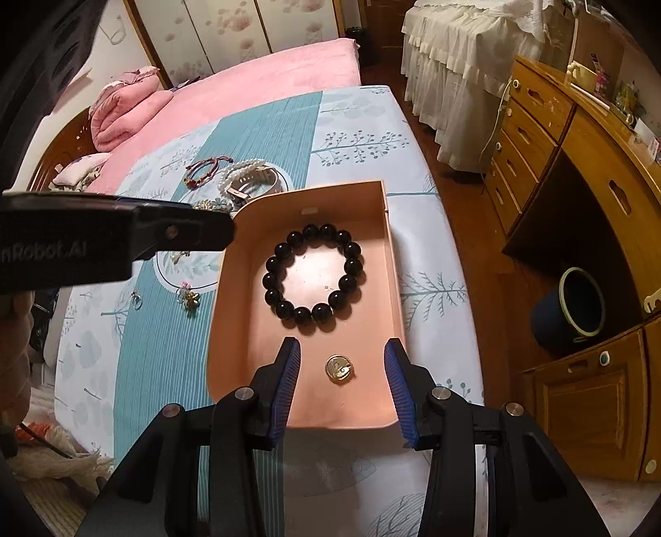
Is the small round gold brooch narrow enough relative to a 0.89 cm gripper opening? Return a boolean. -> false
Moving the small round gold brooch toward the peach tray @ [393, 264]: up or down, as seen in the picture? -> up
